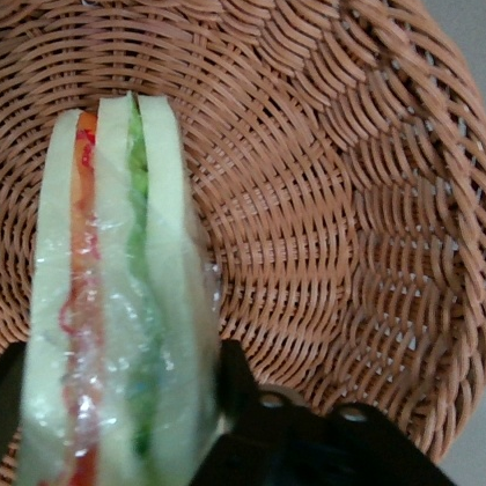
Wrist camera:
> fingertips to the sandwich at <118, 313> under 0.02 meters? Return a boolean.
false
